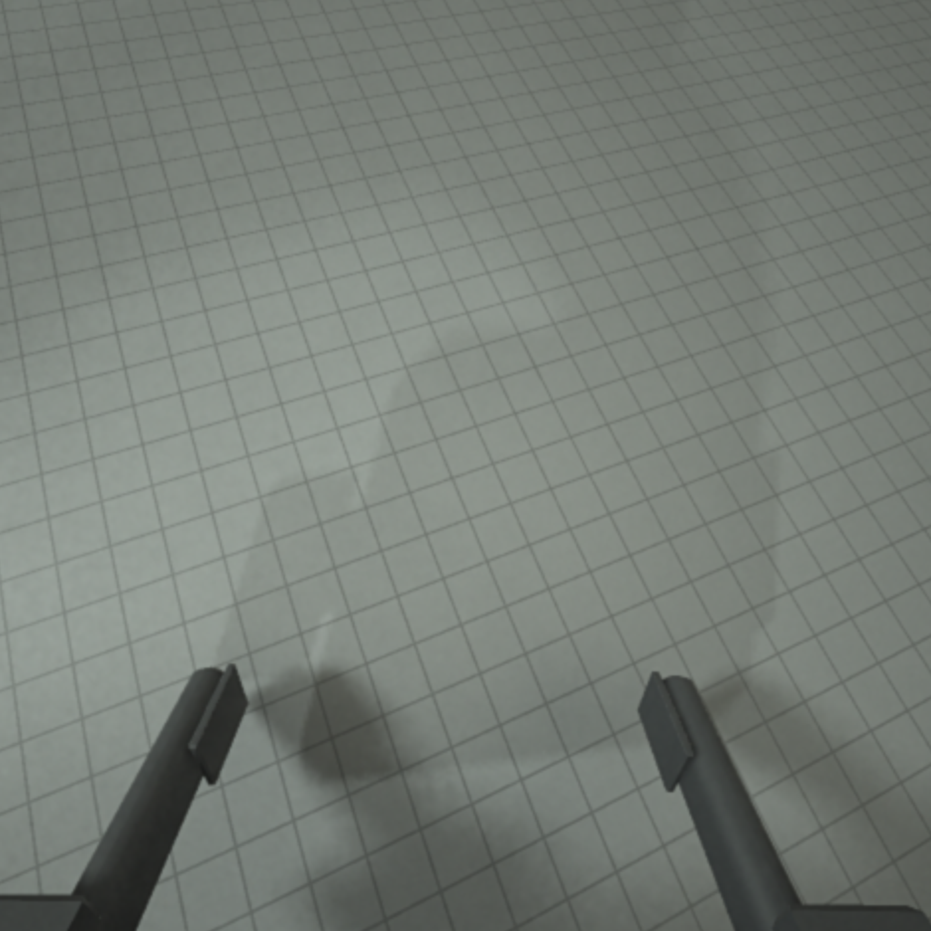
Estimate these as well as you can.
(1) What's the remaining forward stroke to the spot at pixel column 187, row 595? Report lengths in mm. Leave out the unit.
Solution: 20
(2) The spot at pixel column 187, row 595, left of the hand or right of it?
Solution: left
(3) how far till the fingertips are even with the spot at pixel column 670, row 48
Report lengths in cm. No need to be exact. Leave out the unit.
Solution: 21
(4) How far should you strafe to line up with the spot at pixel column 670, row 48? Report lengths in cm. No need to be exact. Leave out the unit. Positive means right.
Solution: +9
